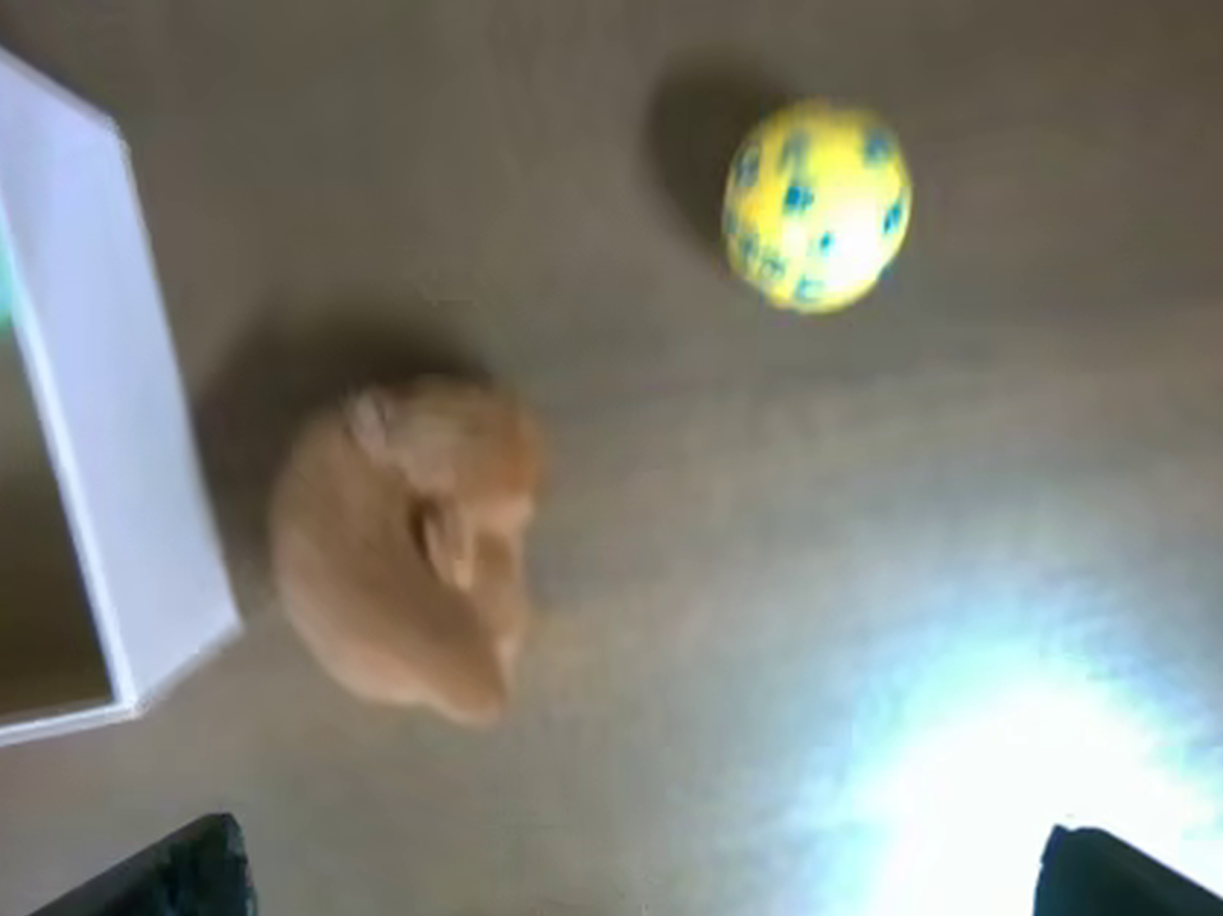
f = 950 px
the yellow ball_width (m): 0.061
